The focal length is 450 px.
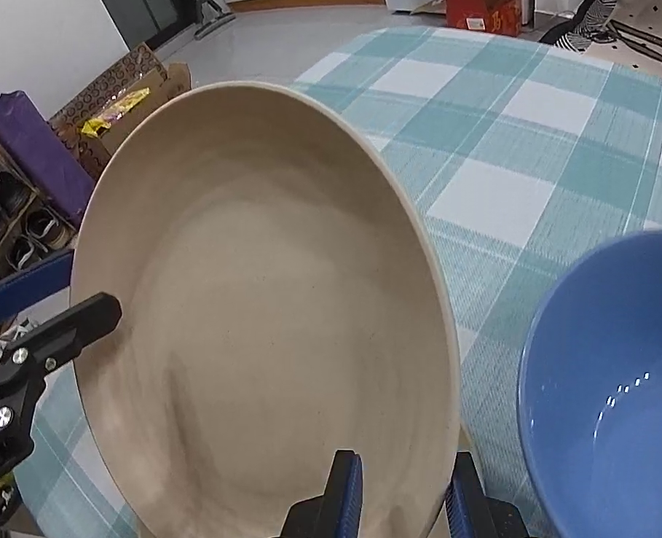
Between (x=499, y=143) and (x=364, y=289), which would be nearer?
(x=364, y=289)

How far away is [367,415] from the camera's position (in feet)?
0.454

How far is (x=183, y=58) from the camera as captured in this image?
7.047 ft

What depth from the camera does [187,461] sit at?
0.191 metres

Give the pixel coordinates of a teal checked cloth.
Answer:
[525,129]

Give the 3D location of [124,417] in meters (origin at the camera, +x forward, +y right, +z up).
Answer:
(0.199, -0.106, -0.068)

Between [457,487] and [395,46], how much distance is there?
548mm

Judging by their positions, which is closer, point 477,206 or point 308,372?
point 308,372

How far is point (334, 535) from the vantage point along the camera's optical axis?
7.6cm

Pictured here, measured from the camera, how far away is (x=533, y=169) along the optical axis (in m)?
0.327

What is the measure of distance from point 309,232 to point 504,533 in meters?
0.111

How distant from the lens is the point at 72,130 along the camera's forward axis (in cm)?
138.5

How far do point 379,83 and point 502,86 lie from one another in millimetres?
132

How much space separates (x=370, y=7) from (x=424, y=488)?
2.166m

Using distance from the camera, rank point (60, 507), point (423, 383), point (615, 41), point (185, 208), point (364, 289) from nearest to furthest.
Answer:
1. point (423, 383)
2. point (364, 289)
3. point (185, 208)
4. point (60, 507)
5. point (615, 41)

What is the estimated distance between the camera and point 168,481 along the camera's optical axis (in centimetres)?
19.0

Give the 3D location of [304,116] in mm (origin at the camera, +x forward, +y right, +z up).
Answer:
(130, -9, 46)

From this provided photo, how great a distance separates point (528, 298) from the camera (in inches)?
10.24
